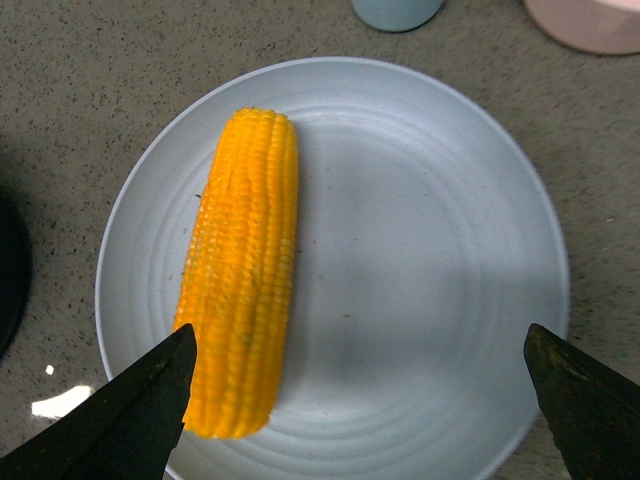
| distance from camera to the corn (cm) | 17.3 |
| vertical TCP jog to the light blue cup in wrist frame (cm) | 7.0 up |
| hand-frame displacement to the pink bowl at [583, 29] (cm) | 12.5 to the right, 6.4 up, 15.3 forward |
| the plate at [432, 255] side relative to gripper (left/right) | right |
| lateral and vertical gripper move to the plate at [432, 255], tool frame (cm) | 4.8 to the right, 3.5 down |
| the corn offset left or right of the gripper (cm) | 4.4 to the left |
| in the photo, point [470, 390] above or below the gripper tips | below |
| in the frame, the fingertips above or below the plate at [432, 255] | below |
